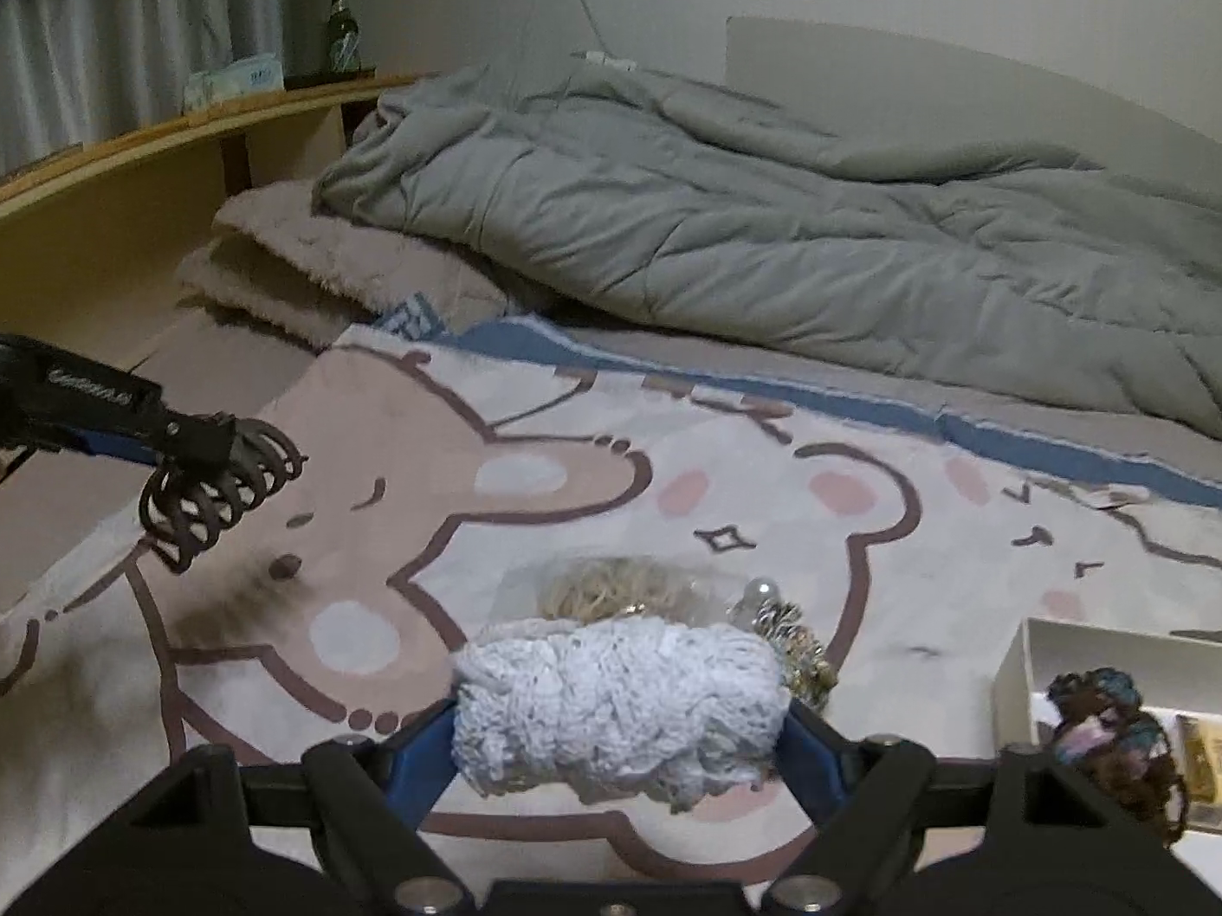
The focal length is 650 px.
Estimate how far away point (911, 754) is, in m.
0.088
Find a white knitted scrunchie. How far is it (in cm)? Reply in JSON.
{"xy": [674, 712], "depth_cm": 11.9}
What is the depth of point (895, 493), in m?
0.408
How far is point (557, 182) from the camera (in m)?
0.609
